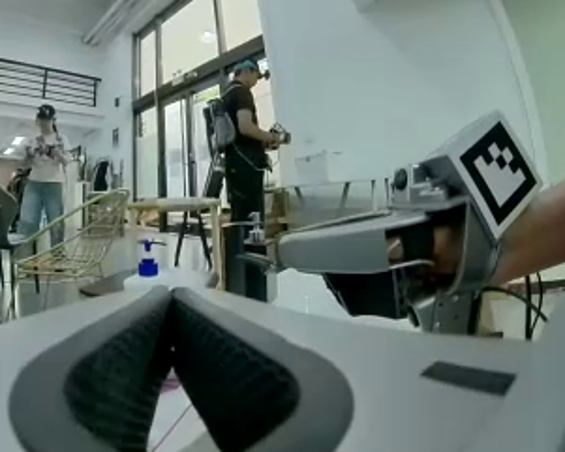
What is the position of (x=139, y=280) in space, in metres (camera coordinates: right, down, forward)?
(-0.199, 0.089, 0.387)

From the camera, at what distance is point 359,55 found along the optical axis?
2.500 metres

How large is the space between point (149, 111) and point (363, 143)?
155.41 inches

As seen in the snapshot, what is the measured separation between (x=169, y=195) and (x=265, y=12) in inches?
128.91

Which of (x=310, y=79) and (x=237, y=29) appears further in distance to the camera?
(x=237, y=29)

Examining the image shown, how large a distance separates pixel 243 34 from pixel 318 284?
12.863ft

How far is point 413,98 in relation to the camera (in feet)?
7.768

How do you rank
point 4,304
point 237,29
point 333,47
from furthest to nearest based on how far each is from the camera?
point 237,29 > point 333,47 > point 4,304

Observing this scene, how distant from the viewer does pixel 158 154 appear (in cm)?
452.6

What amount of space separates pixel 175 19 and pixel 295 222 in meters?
4.281

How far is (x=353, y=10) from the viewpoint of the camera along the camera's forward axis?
7.898ft

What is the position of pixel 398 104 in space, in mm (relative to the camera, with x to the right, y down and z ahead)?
(1080, -994, 2441)

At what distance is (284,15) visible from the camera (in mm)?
2742

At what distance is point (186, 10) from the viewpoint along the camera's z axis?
3.835m

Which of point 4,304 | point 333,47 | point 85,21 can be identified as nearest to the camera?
point 4,304

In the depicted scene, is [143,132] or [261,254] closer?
[261,254]

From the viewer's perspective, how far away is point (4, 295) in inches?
52.28

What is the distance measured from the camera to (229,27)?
3501mm

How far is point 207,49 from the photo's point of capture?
12.285ft

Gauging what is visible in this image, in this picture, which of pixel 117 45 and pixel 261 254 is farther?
pixel 117 45

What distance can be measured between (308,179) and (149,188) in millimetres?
3624

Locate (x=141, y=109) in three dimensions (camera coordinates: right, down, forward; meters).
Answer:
(-2.597, -2.175, 4.584)

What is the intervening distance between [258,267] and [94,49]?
6971 mm
